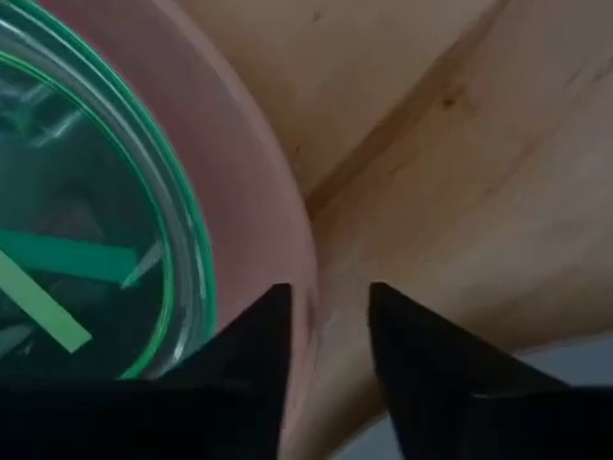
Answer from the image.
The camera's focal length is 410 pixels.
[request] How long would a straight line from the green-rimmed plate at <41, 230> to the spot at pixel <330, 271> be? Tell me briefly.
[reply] Estimated: 3.5 inches.
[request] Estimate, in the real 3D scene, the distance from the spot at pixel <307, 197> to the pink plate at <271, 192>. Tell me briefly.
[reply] Roughly 0.4 inches in a straight line.
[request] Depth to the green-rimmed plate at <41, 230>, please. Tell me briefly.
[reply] About 4.9 inches.
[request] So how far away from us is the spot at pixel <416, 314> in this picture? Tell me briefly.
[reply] 3.4 inches or so.
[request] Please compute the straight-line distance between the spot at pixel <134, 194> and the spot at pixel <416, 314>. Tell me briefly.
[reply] Around 3.3 inches.
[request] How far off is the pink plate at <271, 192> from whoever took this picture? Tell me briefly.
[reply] Roughly 4.5 inches.
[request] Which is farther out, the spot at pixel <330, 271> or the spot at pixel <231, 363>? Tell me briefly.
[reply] The more distant is the spot at pixel <330, 271>.
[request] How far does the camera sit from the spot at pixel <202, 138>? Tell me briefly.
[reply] Looks like 4.4 inches.
